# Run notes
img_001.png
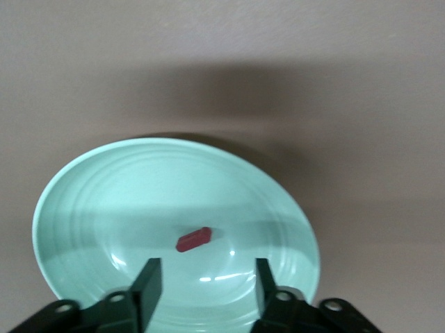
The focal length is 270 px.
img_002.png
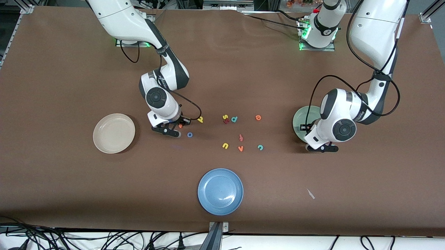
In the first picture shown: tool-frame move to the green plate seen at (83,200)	left by 8.7 centimetres, up by 3.9 centimetres and forward by 2.3 centimetres
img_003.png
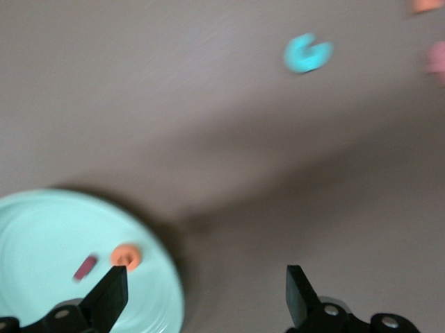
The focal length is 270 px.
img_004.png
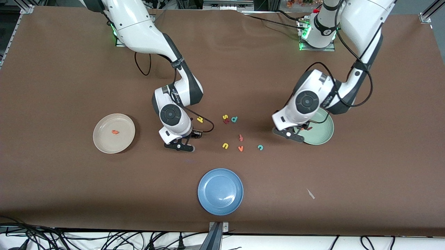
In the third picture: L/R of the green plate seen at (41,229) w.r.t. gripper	left
